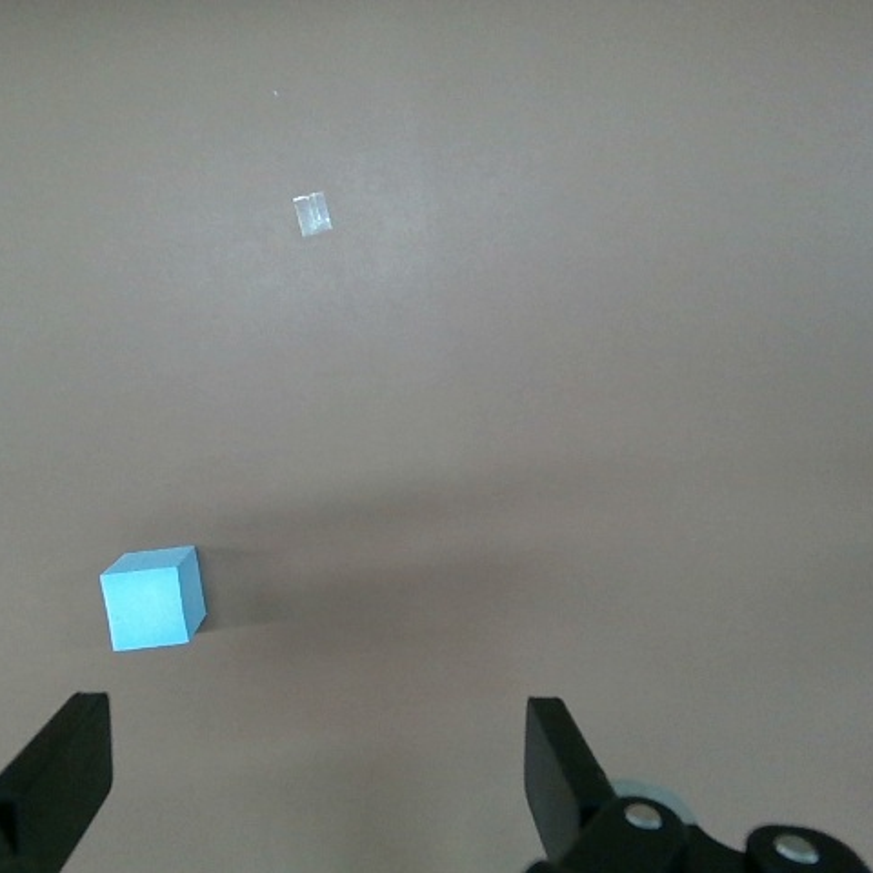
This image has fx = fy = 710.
What's the left-right separation from the fingertips to the blue block? A rough figure will do. Don't use digits.
Fifteen centimetres to the left.
What is the depth gap between the gripper fingertips and the blue block, along the approach direction only? A rough figure will do. Don't use digits.
Thirty-six centimetres.
